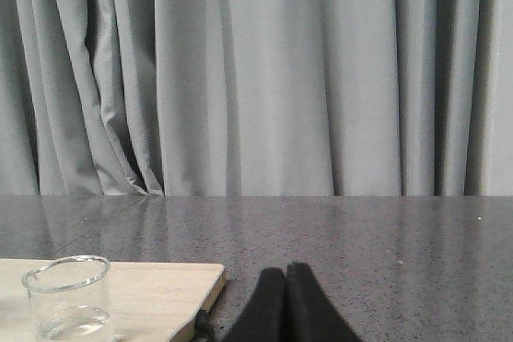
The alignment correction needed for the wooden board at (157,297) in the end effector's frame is 0.106 m to the left and 0.154 m down.
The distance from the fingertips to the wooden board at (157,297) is 0.287 m.
